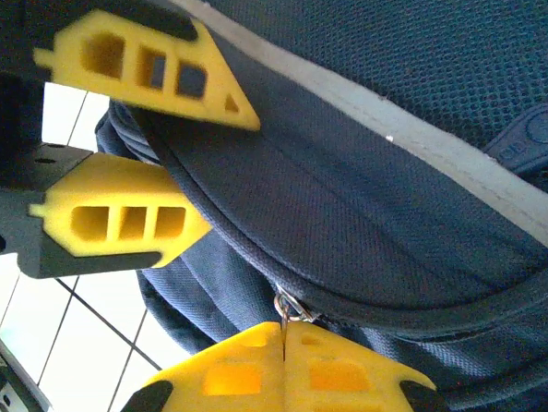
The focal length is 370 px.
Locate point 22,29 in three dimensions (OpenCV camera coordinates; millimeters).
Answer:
(-56, -39, 80)

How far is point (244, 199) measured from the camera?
105 millimetres

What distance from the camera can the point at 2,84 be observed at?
0.107m

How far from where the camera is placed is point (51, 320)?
1.183ft

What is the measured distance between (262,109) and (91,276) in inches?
11.32

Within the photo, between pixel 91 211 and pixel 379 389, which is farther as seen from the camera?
pixel 91 211

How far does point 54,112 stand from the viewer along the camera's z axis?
0.426 metres

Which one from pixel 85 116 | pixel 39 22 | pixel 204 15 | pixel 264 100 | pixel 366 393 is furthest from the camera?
pixel 85 116

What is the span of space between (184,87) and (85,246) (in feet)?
0.179

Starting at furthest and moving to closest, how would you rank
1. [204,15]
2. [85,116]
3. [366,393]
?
[85,116] > [204,15] > [366,393]

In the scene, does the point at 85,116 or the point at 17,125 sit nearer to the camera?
the point at 17,125

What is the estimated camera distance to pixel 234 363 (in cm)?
7.0

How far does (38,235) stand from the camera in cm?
9.7

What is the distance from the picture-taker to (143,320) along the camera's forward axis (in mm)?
299

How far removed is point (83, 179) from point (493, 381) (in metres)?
0.127

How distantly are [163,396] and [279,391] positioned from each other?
0.062ft

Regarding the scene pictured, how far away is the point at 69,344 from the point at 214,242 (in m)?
0.280

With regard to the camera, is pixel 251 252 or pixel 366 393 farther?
pixel 251 252

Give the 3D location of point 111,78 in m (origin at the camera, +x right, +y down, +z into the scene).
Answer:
(-0.043, -0.033, 0.096)

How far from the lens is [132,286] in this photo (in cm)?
31.2

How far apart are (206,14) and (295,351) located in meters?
0.141

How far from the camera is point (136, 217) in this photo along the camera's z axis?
0.115 meters

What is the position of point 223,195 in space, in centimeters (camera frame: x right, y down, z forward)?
(-1.5, -0.3, 10.6)
